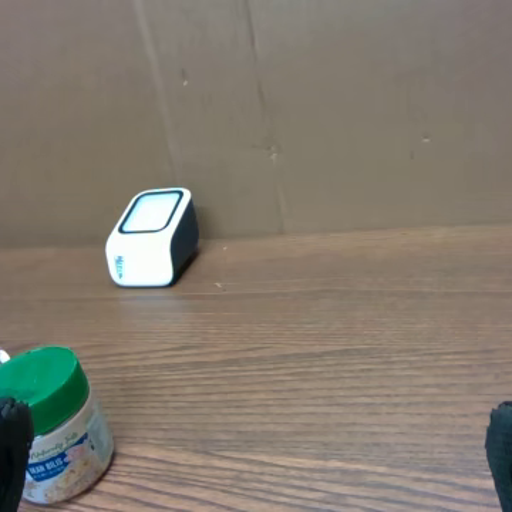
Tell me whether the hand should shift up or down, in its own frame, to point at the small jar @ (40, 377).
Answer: down
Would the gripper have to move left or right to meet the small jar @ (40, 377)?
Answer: left
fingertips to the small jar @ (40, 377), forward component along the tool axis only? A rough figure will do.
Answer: 0.16 meters
